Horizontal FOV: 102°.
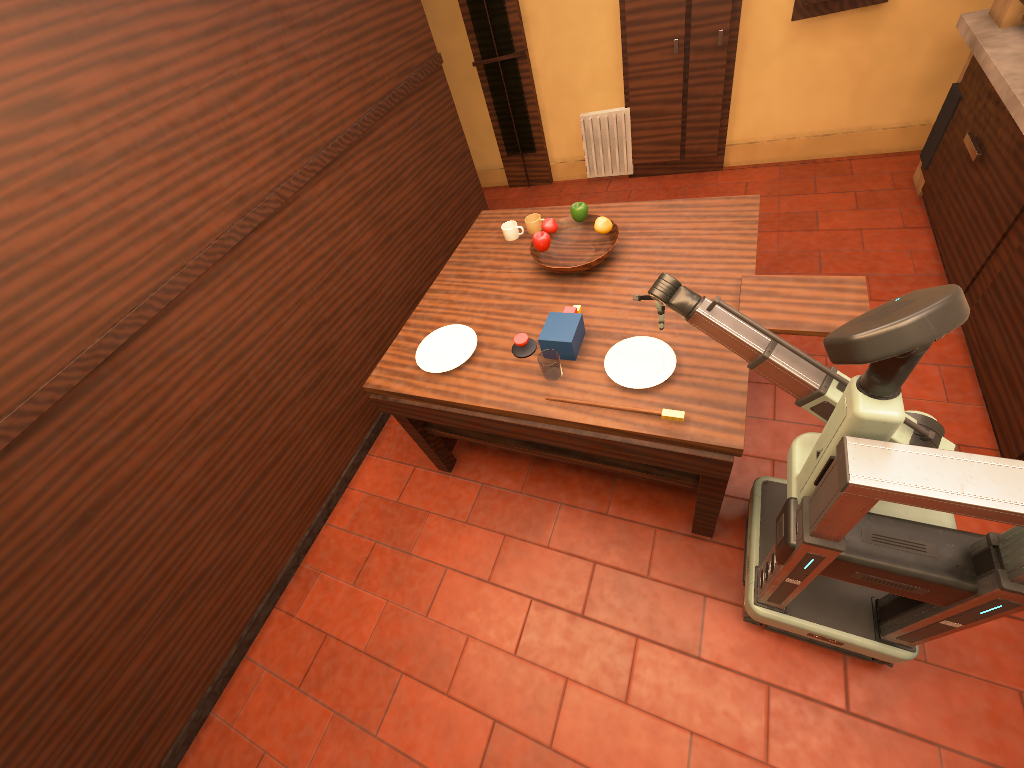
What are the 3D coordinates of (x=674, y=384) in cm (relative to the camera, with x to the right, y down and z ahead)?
(57.8, 0.2, 148.9)

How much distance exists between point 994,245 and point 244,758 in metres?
4.211

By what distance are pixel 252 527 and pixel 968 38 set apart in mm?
4669

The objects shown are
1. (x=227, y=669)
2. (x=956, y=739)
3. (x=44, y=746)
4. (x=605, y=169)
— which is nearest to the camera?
(x=956, y=739)

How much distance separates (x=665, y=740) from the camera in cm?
154.8

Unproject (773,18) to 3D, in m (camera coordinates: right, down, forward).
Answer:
(1.848, -2.582, 2.958)

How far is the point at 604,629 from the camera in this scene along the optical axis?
1.815m

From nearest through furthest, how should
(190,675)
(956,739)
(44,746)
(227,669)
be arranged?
1. (956,739)
2. (44,746)
3. (190,675)
4. (227,669)

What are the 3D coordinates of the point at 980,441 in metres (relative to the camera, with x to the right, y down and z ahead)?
(2.108, 0.259, 1.883)

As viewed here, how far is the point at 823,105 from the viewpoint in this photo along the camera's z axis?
323.3cm

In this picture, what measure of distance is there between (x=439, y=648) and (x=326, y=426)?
1.348 metres

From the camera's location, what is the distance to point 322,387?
2.417 m

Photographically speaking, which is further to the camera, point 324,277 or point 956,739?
point 324,277

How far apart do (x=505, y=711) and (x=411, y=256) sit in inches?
105.01

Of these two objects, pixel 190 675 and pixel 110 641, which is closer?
pixel 110 641

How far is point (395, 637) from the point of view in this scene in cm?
202.1

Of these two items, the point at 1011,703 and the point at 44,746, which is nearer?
the point at 1011,703

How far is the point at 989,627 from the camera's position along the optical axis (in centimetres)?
150.8

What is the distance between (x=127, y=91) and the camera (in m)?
1.497

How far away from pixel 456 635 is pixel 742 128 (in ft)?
14.083

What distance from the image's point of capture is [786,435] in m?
2.129

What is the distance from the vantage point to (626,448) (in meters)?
1.482

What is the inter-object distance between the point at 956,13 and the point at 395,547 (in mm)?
4767
